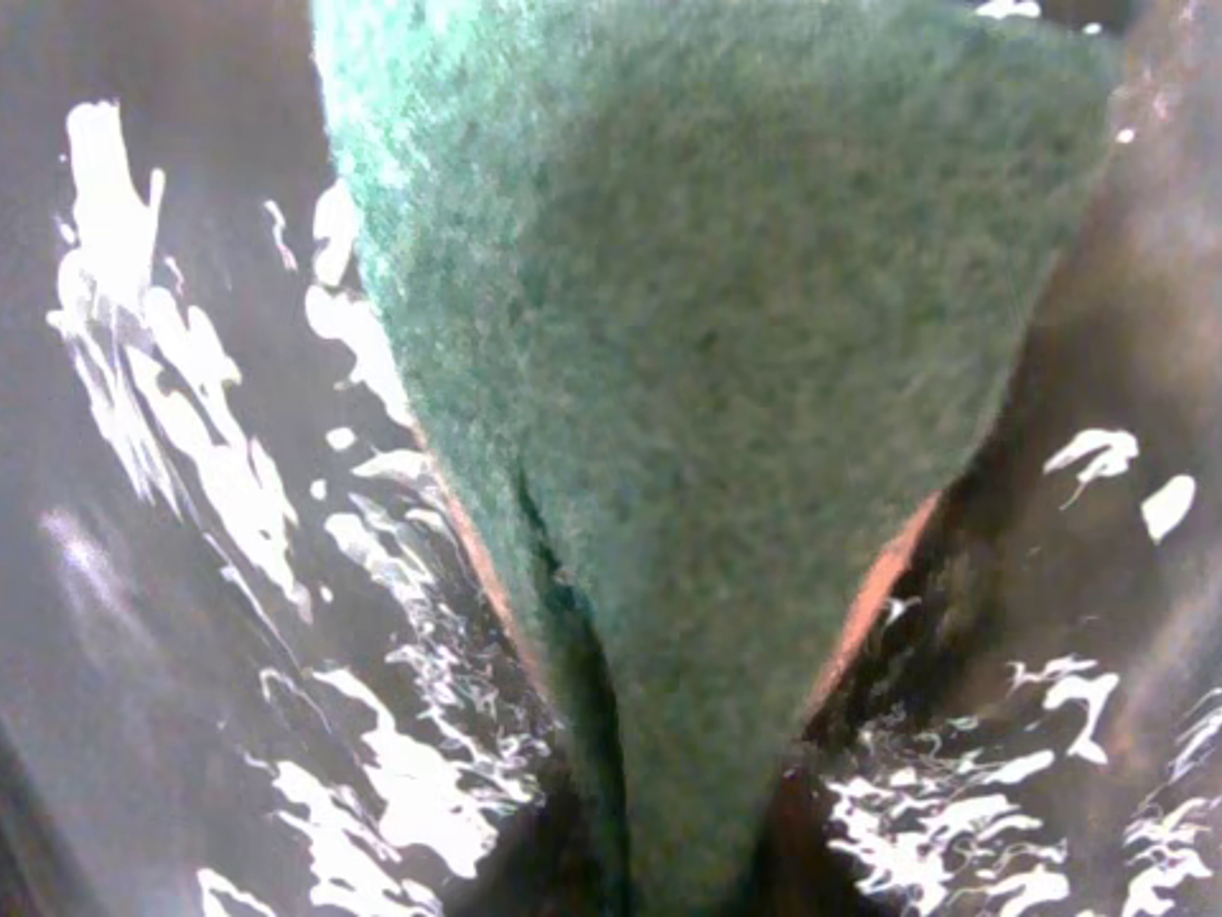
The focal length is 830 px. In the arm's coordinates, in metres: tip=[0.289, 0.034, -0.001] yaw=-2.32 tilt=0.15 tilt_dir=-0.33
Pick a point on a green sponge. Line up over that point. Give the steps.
Green sponge: at (721, 205)
Where the gripper would land: (670, 758)
Gap right in the image: about 0.004 m
Gap up in the image: about 0.061 m
Image right, in the arm's axes = (cos(yaw), sin(yaw)) = (cos(-2.32), sin(-2.32)) = (-0.681, -0.732)
Image up, in the arm's axes = (-sin(yaw), cos(yaw)) = (0.732, -0.681)
Move = gap right * image right + gap up * image up = 0.004 * (-0.681, -0.732) + 0.061 * (0.732, -0.681) = (0.042, -0.044) m
Target = tip + move = (0.289, 0.034) + (0.042, -0.044) = (0.331, -0.010) m
Length of the move = sqrt(0.042^2 + (-0.044)^2) = 0.061 m
Lined up to begin with (within 0.02 m)? 0.061 >= 0.02, so no
